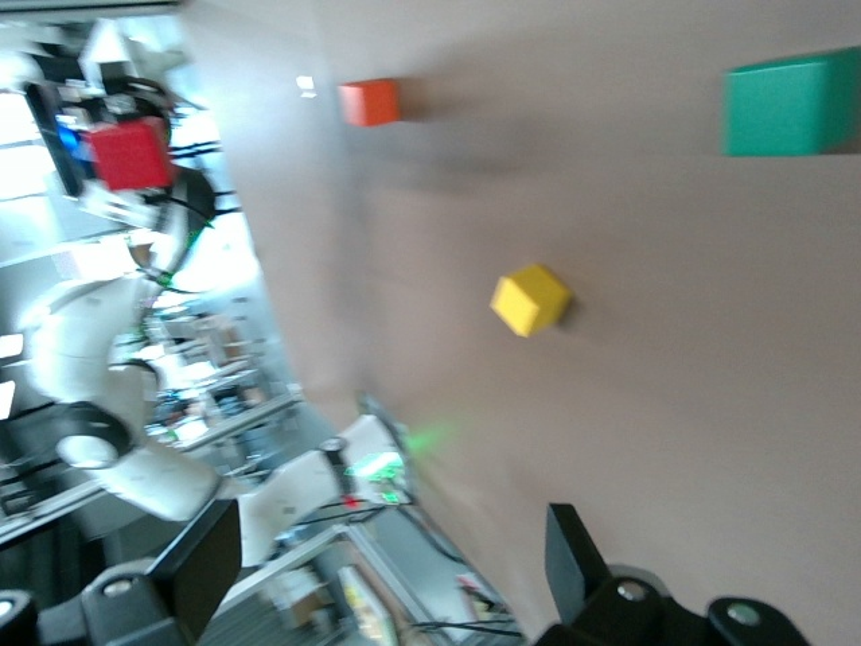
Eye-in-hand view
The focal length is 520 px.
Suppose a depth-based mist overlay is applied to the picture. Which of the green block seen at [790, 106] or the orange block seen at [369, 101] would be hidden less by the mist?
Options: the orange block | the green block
the green block

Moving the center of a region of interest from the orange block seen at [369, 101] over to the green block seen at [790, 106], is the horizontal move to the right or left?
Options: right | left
right

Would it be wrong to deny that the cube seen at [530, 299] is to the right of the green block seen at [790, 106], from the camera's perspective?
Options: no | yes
no

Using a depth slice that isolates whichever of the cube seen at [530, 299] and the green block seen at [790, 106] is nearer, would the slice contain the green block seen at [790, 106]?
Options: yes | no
yes

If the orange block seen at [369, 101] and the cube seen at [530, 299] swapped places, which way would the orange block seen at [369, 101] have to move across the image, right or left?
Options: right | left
right

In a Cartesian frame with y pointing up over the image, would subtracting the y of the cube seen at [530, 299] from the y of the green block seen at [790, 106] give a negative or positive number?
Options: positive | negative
positive

